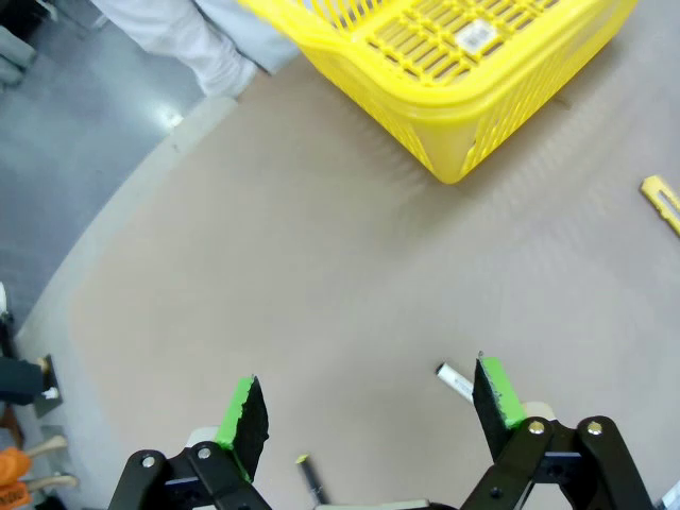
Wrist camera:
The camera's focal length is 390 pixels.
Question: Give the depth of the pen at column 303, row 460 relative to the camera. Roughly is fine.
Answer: 31 cm

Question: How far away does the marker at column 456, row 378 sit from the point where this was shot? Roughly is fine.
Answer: 28 cm

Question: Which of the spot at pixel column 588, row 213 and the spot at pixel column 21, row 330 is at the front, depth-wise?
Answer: the spot at pixel column 588, row 213

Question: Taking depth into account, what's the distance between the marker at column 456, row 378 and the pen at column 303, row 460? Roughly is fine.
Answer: 15 cm

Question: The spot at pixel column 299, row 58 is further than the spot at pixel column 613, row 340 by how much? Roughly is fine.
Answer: 12 cm

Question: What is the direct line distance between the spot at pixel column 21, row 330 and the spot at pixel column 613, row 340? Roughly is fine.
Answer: 263 cm

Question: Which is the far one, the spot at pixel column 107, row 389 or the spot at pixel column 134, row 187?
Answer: the spot at pixel column 134, row 187

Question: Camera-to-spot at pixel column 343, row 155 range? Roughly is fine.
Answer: 35 cm

